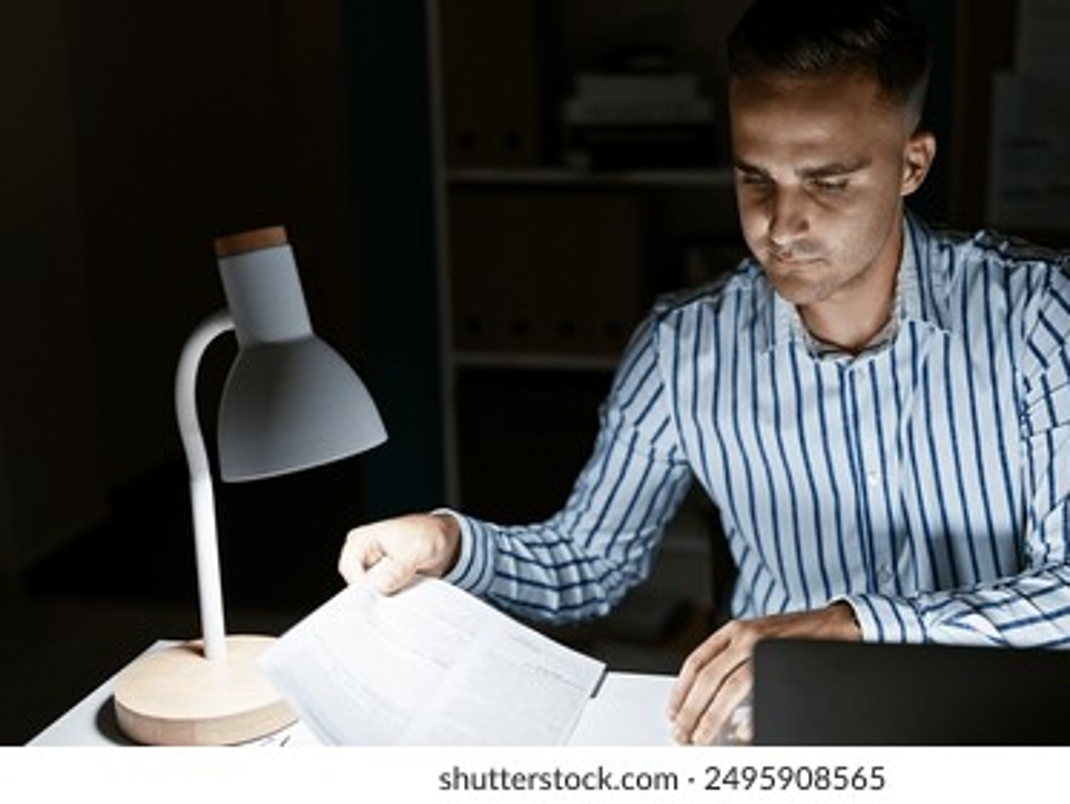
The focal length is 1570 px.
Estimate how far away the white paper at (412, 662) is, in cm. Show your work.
Endpoints: (262, 664), (602, 664)
Real size ≈ 27.5 cm
Size in pixels = 602 − 262 = 340 px
Distance from the camera = focal length × real size / size in pixels = 1570 × 27.5 / 340 = 127.0 cm
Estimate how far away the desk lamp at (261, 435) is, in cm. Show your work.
Endpoints: (284, 229), (183, 745)
Real size ≈ 39.6 cm
Size in pixels = √((284 − 183)² + (745 − 229)²) = 526 px
Distance from the camera = focal length × real size / size in pixels = 1570 × 39.6 / 526 = 118.2 cm
